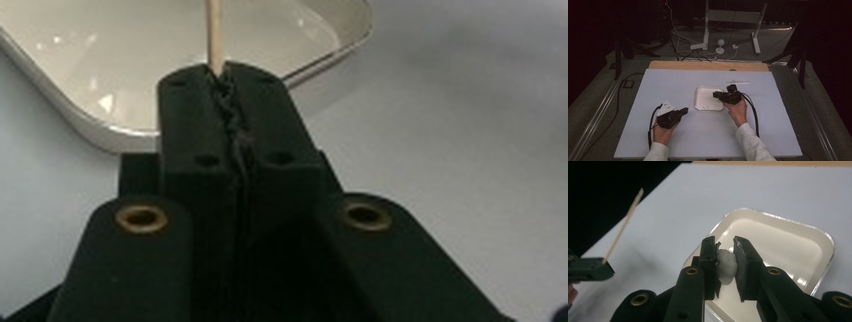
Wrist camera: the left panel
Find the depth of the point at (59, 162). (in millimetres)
195 mm
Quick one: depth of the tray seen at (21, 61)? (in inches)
7.8 in
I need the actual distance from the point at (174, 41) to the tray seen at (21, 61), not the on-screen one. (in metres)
0.069 m
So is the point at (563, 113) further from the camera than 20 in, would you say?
no
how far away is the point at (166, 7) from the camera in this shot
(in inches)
10.4 in
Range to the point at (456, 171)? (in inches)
10.0 in
